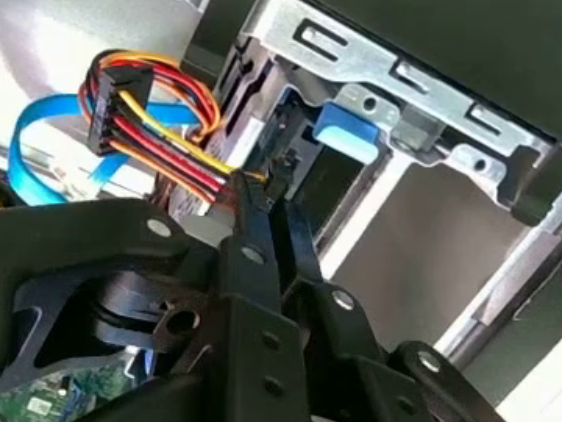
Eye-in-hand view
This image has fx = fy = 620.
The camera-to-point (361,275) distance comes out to 295 mm.
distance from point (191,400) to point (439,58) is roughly 95 mm
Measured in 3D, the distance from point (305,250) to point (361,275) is 155 mm.
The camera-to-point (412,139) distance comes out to 171 mm.
